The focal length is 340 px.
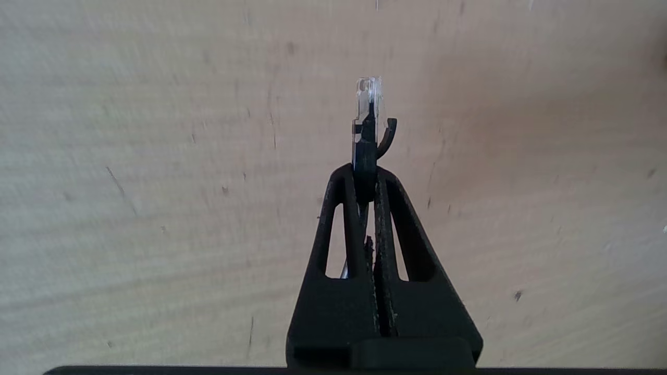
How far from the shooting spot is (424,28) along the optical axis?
0.165 metres

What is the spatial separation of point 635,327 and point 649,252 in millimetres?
72

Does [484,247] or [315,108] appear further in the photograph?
[484,247]

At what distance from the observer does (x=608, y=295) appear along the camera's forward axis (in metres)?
0.274

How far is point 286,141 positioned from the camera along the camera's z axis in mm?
153

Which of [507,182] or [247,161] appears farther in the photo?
[507,182]

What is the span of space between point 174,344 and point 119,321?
2.6 cm

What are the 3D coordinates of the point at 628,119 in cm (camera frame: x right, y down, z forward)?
(20.8, -5.1, 23.6)

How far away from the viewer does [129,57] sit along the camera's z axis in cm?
12.2

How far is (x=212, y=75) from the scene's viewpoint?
0.134m

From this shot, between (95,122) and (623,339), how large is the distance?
415 mm

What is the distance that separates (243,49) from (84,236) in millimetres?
98

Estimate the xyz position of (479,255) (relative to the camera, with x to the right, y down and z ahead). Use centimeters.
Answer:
(9.2, 4.1, 21.4)

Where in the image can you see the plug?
[368, 123]

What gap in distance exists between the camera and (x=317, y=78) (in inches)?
5.98

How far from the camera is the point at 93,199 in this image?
0.429ft

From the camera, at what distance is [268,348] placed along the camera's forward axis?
17.5 centimetres
